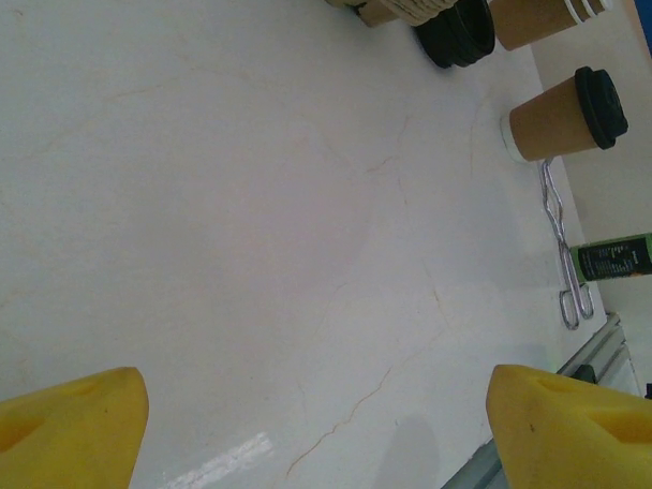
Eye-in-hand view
1. Gripper needs to face the black lid located at x=598, y=98. What's the shift across and up/down? Answer in a sentence.
The lateral and vertical move bringing the gripper in line with the black lid located at x=598, y=98 is 27.7 cm right and 1.3 cm up.
2. Where does the brown coffee cup located at x=577, y=116 sit, left or right, with respect to the gripper? Answer in a sentence.
For alignment with the brown coffee cup located at x=577, y=116, the direction of travel is right.
3. Teleop check — nudging the hand 21 cm forward, would it still be short of the black lid located at x=598, y=98?
yes
4. Estimate how much forward motion is left before the fingertips come level with the brown coffee cup located at x=577, y=116. Answer in a sentence.
Depth-wise, along the approach, the brown coffee cup located at x=577, y=116 lies in front of the fingers by 35.9 cm.
